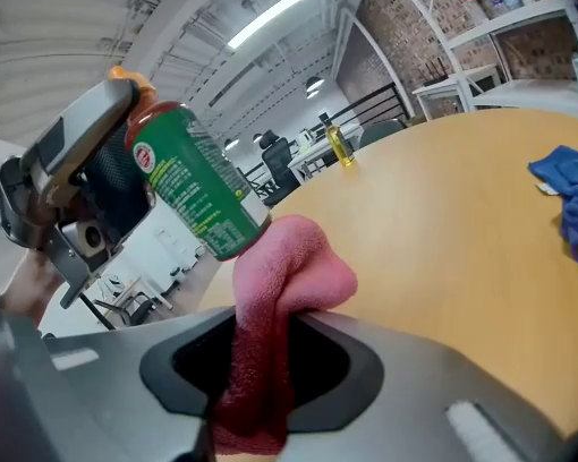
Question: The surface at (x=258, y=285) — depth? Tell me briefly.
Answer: I'd say 0.09m.

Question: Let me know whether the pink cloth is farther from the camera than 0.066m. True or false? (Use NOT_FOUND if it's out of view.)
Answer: true

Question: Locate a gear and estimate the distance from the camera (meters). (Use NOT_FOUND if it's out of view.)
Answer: NOT_FOUND

